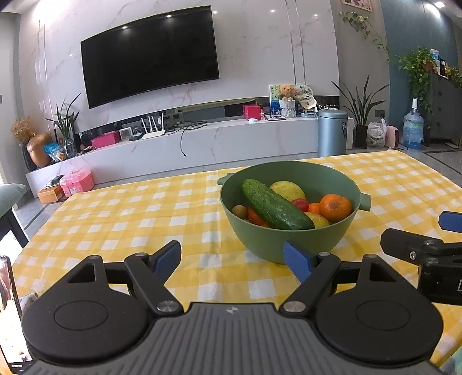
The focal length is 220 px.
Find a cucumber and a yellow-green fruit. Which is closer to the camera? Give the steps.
Cucumber: at (275, 208), depth: about 24.8 cm
Yellow-green fruit: at (286, 189), depth: about 33.3 cm
Depths: 24.8 < 33.3
Closer: cucumber
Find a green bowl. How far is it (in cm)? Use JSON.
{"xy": [318, 180], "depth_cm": 35.0}
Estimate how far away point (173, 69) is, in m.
1.525
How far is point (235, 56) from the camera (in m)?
1.595
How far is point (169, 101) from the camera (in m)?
1.727
